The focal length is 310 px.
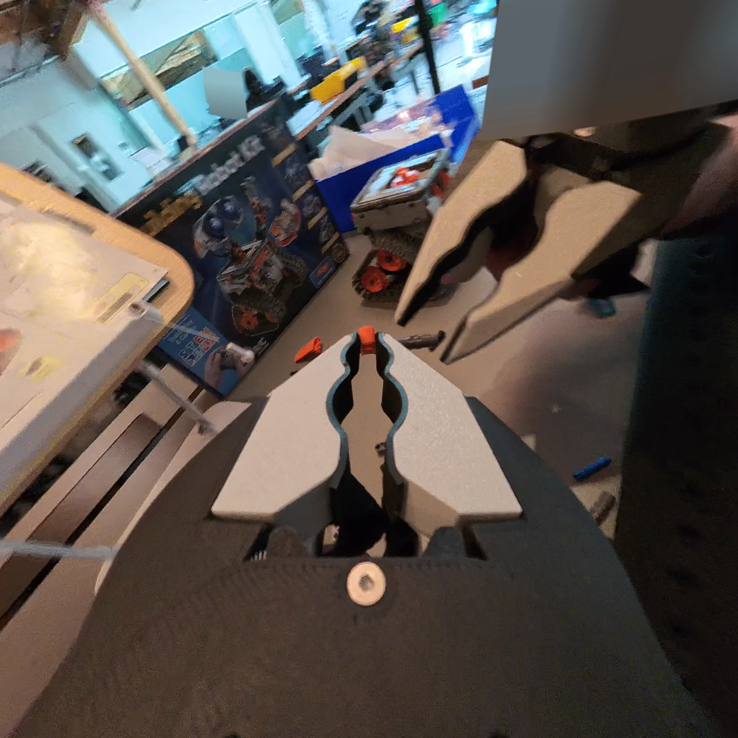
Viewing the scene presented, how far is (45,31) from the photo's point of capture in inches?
179.69

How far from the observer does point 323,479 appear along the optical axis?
0.228 feet

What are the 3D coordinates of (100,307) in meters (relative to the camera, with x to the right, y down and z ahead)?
(-0.208, -0.048, 0.240)

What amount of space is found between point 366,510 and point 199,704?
21.7cm

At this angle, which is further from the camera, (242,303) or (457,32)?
(457,32)

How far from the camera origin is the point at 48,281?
23.7 cm

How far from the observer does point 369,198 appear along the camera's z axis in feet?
1.13

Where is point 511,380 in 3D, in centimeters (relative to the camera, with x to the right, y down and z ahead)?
(12.2, 1.0, 26.6)

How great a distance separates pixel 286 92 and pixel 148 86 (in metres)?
3.08

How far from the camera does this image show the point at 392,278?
0.44m

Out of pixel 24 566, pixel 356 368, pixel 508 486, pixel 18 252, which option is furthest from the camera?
pixel 24 566

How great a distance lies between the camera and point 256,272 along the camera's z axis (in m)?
0.42

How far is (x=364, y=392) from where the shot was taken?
12.99 inches

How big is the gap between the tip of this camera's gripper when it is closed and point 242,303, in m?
0.32

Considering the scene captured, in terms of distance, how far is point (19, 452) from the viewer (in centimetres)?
18.6

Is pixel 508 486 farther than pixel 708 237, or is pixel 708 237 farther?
pixel 708 237

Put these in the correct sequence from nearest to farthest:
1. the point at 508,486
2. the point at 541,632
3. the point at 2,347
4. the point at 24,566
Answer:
1. the point at 541,632
2. the point at 508,486
3. the point at 2,347
4. the point at 24,566

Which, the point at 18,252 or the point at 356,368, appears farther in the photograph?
the point at 18,252

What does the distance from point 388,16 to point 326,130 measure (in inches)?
44.56

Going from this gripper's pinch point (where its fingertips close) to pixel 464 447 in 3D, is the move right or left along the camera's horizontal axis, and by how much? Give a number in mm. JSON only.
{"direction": "right", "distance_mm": 24}

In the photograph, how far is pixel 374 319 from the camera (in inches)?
15.74

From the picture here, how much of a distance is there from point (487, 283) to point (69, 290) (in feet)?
1.26

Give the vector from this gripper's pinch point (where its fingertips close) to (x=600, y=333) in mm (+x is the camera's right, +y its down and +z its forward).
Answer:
(193, -15, 107)

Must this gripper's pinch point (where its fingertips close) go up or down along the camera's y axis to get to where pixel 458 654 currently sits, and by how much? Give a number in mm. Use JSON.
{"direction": "down", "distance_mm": 54}

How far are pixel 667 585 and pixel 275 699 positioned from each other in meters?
0.20

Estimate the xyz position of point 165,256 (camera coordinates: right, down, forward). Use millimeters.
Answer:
(-188, -104, 287)

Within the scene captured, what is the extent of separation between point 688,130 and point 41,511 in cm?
75.0
